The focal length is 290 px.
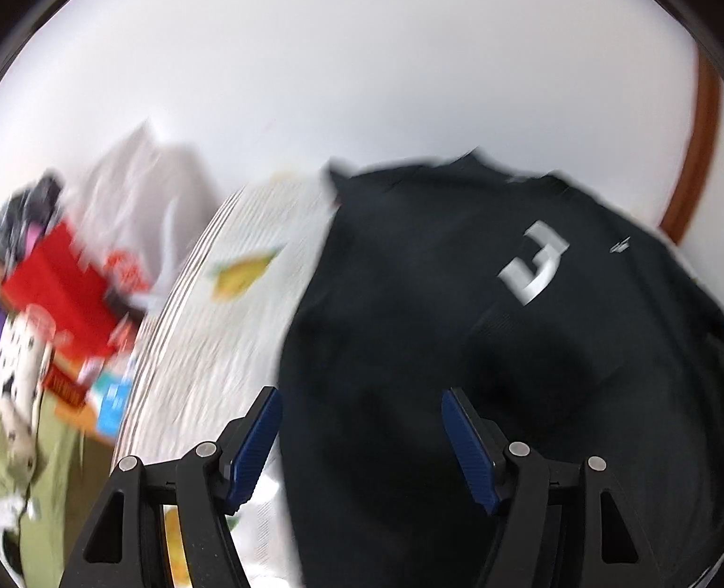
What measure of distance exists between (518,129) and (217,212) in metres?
0.44

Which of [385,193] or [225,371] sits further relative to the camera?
[385,193]

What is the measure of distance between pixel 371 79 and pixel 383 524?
451 mm

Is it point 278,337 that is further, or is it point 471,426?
point 278,337

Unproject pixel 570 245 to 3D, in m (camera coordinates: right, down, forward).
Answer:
(0.238, -0.060, 0.267)

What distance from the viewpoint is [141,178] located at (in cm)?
31.0

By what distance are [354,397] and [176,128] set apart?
46.6 centimetres

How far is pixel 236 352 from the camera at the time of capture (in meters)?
0.20

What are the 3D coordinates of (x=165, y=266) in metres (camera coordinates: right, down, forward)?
(-0.315, -0.050, 0.390)

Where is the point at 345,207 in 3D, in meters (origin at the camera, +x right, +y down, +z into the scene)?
(-0.017, -0.091, 0.296)

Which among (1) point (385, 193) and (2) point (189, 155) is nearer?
(1) point (385, 193)

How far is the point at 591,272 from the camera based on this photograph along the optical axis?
9.45 inches

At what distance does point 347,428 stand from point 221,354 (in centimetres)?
11.4

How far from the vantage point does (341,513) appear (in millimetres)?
125

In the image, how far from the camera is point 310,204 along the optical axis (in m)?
0.35

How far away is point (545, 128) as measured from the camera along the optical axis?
1.009ft

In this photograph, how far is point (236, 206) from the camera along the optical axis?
0.35 m

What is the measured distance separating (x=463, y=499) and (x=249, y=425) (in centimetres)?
12.5

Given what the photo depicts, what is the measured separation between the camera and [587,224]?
299 mm

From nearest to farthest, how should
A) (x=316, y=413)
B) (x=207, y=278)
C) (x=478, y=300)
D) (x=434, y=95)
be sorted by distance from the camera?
1. (x=316, y=413)
2. (x=478, y=300)
3. (x=207, y=278)
4. (x=434, y=95)

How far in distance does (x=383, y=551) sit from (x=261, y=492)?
3.06 inches

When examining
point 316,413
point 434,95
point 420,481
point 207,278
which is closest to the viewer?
point 420,481

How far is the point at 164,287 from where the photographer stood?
0.40 meters
